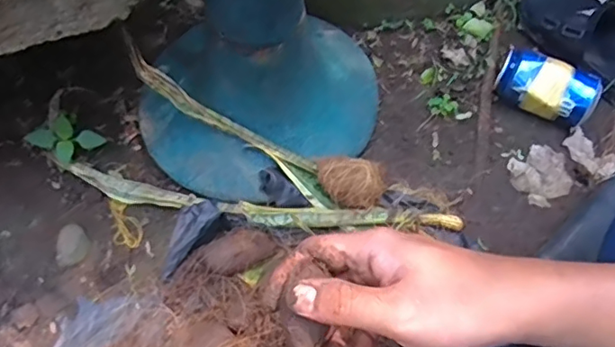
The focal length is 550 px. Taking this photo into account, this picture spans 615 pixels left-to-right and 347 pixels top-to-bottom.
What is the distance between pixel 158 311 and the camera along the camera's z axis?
0.57m

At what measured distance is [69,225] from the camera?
61.9cm

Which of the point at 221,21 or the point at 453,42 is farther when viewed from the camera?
the point at 453,42

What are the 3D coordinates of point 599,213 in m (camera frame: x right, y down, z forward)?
(0.309, 0.042, 0.571)

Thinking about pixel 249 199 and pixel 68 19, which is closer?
pixel 68 19

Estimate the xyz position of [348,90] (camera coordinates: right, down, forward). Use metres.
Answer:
(0.050, -0.100, 0.662)

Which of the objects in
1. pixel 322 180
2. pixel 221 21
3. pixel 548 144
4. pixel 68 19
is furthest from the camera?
pixel 548 144

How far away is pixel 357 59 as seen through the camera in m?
0.69

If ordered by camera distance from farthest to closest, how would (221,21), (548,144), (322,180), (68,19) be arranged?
(548,144), (322,180), (221,21), (68,19)

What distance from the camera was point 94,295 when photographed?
0.58 meters

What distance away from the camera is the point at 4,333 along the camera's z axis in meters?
0.57

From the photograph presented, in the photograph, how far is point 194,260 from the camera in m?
0.58

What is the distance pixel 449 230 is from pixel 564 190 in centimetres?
15.4

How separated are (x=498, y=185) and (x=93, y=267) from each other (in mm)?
456

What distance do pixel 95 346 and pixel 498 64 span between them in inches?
22.32

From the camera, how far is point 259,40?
0.51 meters

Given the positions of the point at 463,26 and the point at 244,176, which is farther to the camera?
the point at 463,26

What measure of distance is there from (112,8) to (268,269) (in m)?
0.28

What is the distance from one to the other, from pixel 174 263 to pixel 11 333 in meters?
0.17

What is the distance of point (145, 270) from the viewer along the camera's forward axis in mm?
592

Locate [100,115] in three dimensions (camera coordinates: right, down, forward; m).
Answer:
(-0.244, -0.068, 0.669)

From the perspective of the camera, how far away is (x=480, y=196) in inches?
24.67

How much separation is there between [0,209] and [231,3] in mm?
368
